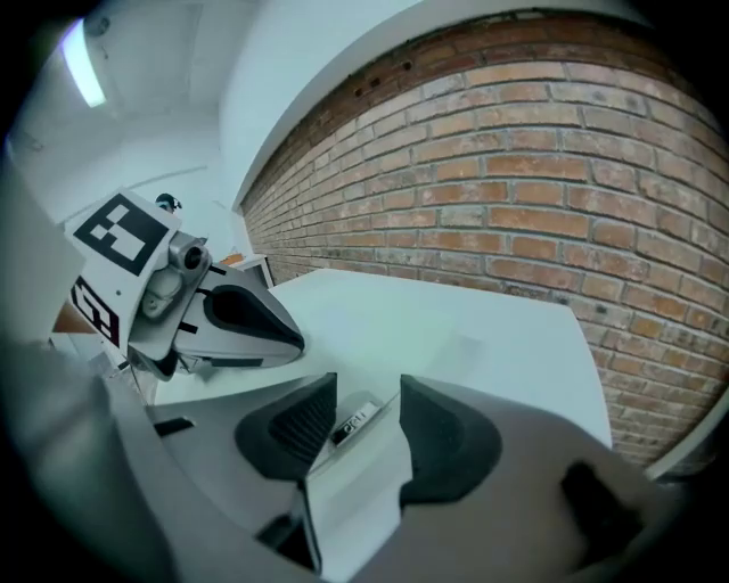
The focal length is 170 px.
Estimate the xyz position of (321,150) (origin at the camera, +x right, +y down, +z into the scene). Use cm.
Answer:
(-19.3, -62.2, 61.9)

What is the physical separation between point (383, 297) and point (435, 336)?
171mm

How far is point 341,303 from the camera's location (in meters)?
0.395

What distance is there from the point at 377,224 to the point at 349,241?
0.180 metres

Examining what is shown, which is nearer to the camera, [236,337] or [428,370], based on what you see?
[236,337]

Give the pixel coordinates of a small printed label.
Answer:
[355, 419]

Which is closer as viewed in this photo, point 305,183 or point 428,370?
point 428,370

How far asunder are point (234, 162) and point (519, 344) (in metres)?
2.140

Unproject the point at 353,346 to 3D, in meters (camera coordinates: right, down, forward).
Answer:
(-0.018, 0.082, 0.250)

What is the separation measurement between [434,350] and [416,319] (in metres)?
0.082

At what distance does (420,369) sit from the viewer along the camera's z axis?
0.196m

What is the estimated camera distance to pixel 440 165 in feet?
1.205

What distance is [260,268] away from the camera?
5.919 ft

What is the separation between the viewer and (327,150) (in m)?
0.598

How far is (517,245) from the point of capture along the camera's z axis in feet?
1.045

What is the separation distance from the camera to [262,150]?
29.63 inches

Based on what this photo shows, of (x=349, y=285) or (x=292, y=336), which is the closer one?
(x=292, y=336)

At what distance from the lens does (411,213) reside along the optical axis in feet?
1.576
